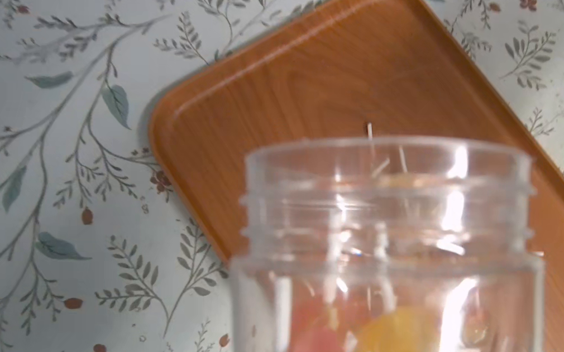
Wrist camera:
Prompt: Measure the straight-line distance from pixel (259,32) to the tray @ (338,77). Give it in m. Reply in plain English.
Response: The estimated distance from the tray @ (338,77) to pixel (259,32) is 0.068m.

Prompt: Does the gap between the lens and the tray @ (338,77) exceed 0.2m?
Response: Yep

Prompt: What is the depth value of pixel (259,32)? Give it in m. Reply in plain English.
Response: The estimated depth of pixel (259,32) from the camera is 0.313m.

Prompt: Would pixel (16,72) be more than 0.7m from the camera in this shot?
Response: Nope

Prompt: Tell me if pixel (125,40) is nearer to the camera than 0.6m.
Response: Yep

